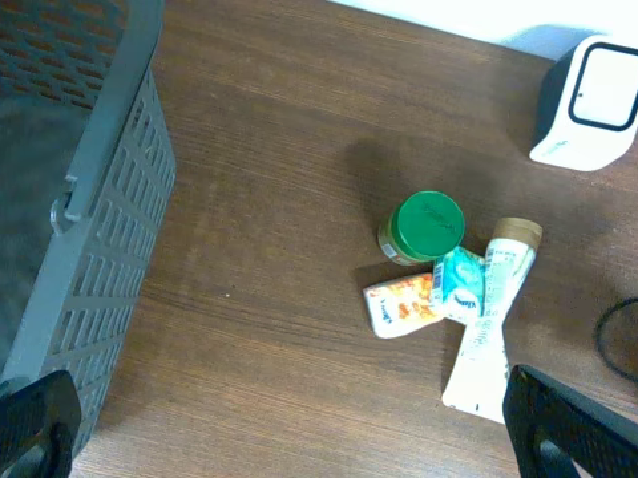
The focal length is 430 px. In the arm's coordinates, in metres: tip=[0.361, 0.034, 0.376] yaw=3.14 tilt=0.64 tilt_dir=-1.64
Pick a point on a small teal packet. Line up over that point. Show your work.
Small teal packet: at (457, 292)
Where the gripper would land: (277, 335)
Error right in the picture ≈ 0.187 m
Error up in the picture ≈ 0.046 m
Picture right, in the arm's axes = (cos(yaw), sin(yaw)) = (cos(3.14), sin(3.14)) = (-1.000, 0.002)
Picture up, in the arm's axes = (-sin(yaw), cos(yaw)) = (-0.002, -1.000)
Move = error right × picture right + error up × picture up = 0.187 × (-1.000, 0.002) + 0.046 × (-0.002, -1.000) = (-0.187, -0.046) m
Target = tip + move = (0.361, 0.034) + (-0.187, -0.046) = (0.174, -0.012) m
Distance to move = √((-0.187)² + (-0.046)²) = 0.193 m
Lined up before the move (within 0.02 m)? 0.193 ≥ 0.02, so no
